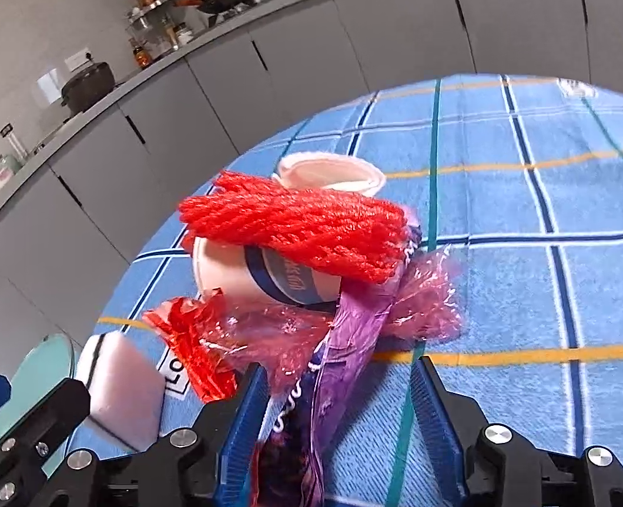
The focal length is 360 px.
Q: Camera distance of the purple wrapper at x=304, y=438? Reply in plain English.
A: The range from the camera to the purple wrapper at x=304, y=438 is 5 inches.
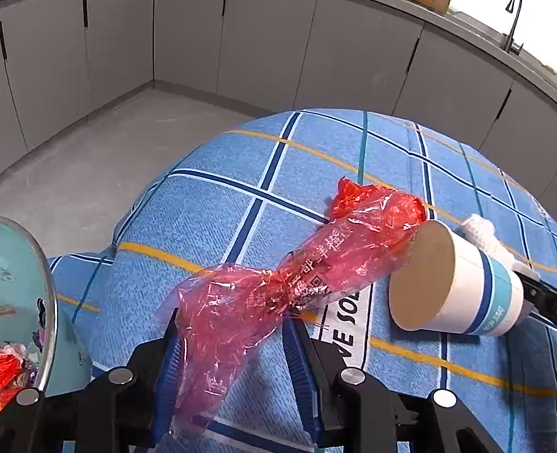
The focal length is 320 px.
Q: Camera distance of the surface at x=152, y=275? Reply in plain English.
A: The range from the camera to the surface at x=152, y=275 is 7 inches.
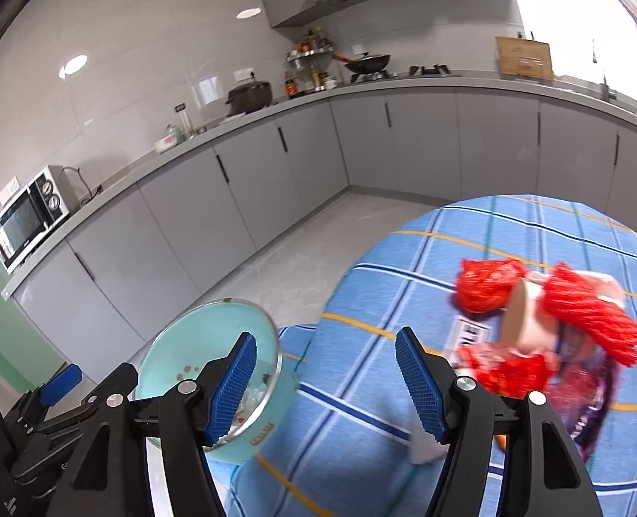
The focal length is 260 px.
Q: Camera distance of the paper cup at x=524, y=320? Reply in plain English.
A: The range from the camera to the paper cup at x=524, y=320 is 6 inches.
